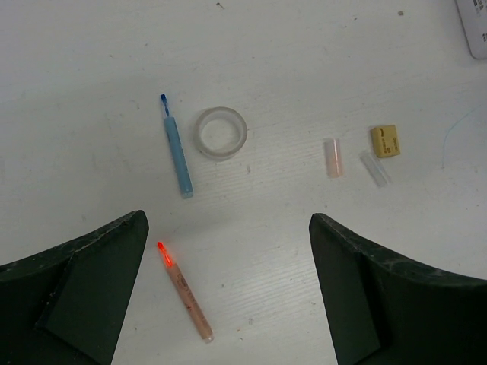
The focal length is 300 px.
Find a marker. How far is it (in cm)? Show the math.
Position in the image: (170, 122)
Edges: (162, 94), (188, 197)
Size in the image = √((188 - 162)² + (197 - 94)²) = 106 px
Physical size ≈ 10.6 cm
Depth = focal length × physical size / size in the image = 300 × 10.6 / 106 = 30.0 cm
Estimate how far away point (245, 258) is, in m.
0.298
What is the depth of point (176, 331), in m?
0.286
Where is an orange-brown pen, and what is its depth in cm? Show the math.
Position in the image: (195, 312)
Edges: (158, 242), (210, 340)
Size in the image = √((210 - 158)² + (340 - 242)²) = 111 px
Physical size ≈ 10.8 cm
Depth = focal length × physical size / size in the image = 300 × 10.8 / 111 = 29.2 cm
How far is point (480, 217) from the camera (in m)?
0.327
